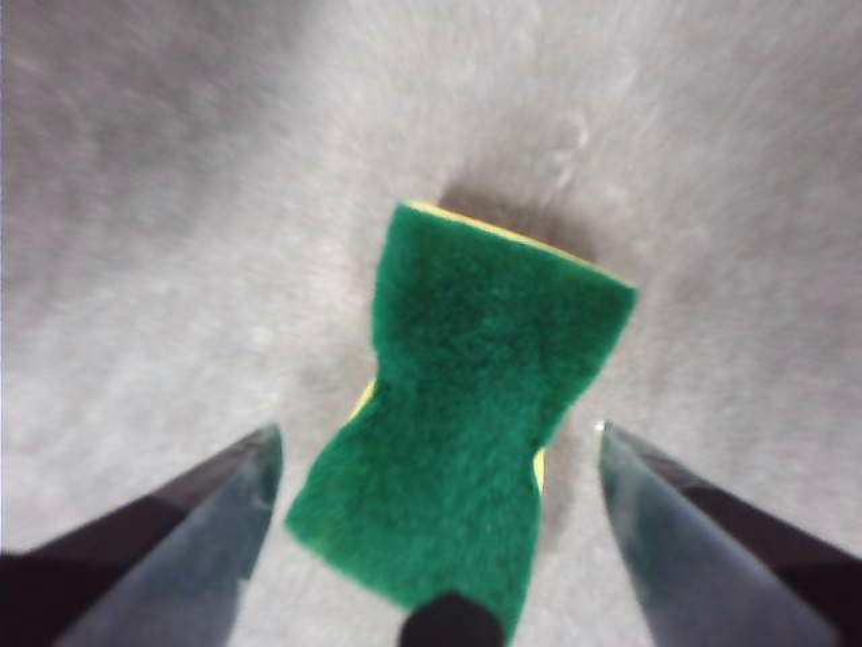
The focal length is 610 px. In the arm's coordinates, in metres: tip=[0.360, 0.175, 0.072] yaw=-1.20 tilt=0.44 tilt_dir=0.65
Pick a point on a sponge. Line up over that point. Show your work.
Sponge: at (499, 324)
Going straight down, the gripper lands at: (453, 425)
Offset right in the picture ≈ 0.012 m
Offset up in the picture ≈ 0.026 m
Picture right, in the arm's axes = (cos(yaw), sin(yaw)) = (cos(-1.20), sin(-1.20)) = (0.362, -0.932)
Picture up, in the arm's axes = (-sin(yaw), cos(yaw)) = (0.932, 0.362)
Move = offset right × picture right + offset up × picture up = 0.012 × (0.362, -0.932) + 0.026 × (0.932, 0.362) = (0.029, -0.002) m
Goal = tip + move = (0.360, 0.175) + (0.029, -0.002) = (0.389, 0.173) m
Length of the move = √(0.029² + (-0.002)²) = 0.029 m
Lined up already (within 0.02 m)? 0.029 ≥ 0.02, so no
